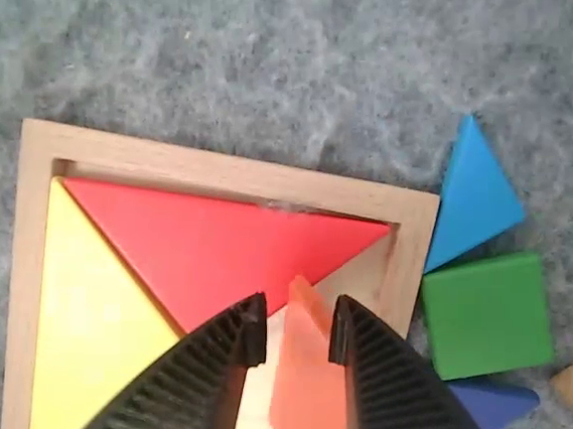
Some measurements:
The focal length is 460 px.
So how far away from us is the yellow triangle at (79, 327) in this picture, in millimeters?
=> about 142 mm
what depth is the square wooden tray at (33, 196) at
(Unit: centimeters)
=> about 14 cm
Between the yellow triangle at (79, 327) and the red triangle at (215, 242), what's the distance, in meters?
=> about 0.05 m
